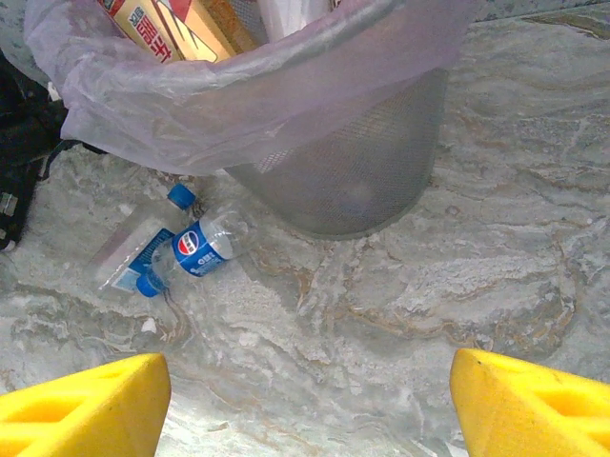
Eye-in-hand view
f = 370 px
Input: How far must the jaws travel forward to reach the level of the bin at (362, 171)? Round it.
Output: 21cm.
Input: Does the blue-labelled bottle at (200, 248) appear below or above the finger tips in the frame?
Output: Above.
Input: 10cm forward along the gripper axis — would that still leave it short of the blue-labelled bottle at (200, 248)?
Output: Yes.
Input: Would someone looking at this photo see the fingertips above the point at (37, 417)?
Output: Yes.
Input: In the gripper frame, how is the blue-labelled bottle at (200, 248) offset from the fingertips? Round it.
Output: Left by 11cm; down by 12cm; forward by 29cm.
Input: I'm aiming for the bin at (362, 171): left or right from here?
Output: Right.
